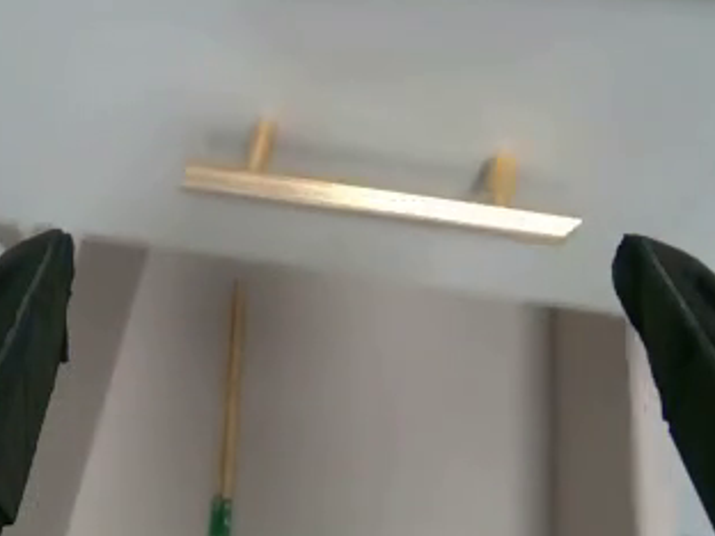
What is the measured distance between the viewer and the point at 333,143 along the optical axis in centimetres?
30.6

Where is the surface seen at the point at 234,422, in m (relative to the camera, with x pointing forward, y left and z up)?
(0.528, 0.088, -0.110)

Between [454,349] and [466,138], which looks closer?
[466,138]

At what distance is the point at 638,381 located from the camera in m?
0.436

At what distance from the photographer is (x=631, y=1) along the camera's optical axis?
9.33 inches

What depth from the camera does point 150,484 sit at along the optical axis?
1.637 ft

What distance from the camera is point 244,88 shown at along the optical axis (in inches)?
11.07

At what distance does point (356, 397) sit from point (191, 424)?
0.398 ft

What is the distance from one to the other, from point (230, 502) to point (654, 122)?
0.357 meters

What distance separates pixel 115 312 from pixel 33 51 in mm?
265

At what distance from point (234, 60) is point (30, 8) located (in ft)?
0.236

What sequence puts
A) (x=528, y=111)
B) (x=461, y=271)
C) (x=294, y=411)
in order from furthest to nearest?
(x=294, y=411) > (x=461, y=271) > (x=528, y=111)

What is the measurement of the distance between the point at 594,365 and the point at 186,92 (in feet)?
1.079

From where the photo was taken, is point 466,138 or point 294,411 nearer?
point 466,138

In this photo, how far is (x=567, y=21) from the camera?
0.245m

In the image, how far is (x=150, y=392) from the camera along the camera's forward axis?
1.730ft

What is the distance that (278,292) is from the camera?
591 mm

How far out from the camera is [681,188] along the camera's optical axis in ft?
1.053

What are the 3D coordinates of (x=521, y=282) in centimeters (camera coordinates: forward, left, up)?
(39.7, -8.3, -0.8)

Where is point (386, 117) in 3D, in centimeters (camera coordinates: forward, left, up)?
(29.2, -1.0, 5.8)

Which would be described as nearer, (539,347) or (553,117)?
(553,117)

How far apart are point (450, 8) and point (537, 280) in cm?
18.5

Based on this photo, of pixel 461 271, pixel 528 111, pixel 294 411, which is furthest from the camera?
pixel 294 411
